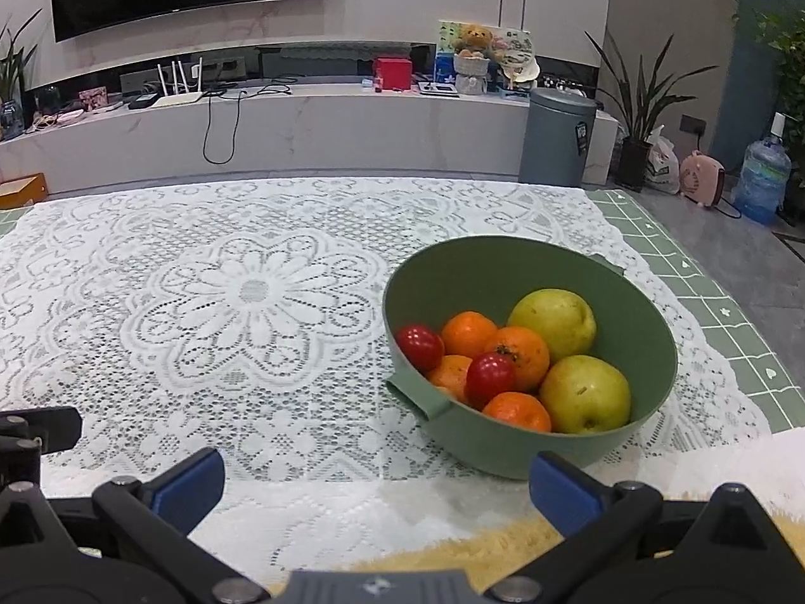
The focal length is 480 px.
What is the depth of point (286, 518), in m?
0.267
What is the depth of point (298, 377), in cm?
35.5
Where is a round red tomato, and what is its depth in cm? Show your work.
Pixel: (422, 347)
Edges: (406, 326), (437, 365)
Apparent span = √((437 - 406)² + (365 - 326)²) = 50 px
Real span ≈ 3.3 cm
Distance = focal length × real span / apparent span = 480 × 3.3 / 50 = 31.7 cm
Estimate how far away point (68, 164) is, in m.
1.664
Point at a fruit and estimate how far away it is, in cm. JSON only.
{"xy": [584, 393], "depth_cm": 27.2}
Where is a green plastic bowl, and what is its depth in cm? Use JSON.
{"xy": [485, 276], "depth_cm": 36.7}
